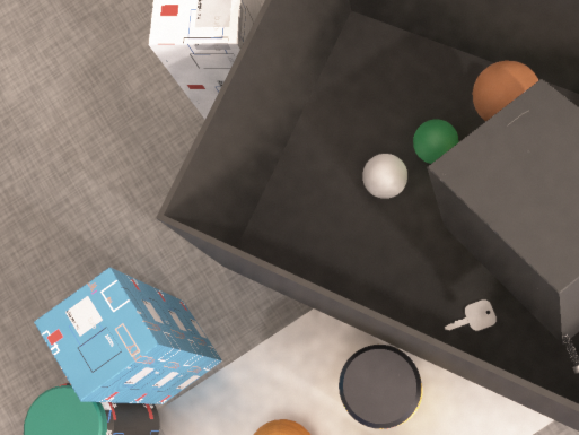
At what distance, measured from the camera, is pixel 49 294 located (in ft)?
2.85

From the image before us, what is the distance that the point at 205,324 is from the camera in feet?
2.75

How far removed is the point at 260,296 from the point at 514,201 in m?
0.31

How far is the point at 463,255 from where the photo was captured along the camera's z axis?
0.81 metres

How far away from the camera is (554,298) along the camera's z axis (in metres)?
0.59

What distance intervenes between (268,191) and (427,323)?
0.665ft

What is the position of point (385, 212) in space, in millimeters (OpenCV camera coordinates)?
(93, -4, 831)

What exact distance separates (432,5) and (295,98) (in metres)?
0.16

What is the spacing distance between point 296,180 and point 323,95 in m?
0.09

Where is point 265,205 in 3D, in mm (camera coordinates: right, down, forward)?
(-24, -12, 851)

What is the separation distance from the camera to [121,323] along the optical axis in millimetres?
638

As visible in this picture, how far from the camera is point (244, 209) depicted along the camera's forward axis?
81.9 centimetres

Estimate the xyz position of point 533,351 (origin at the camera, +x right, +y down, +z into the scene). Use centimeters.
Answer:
(22.2, 12.2, 78.1)

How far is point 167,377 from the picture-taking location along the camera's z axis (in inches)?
29.22

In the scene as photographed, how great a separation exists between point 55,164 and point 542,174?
0.52 m

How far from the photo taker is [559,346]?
77.9 centimetres

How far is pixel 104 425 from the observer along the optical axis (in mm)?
685
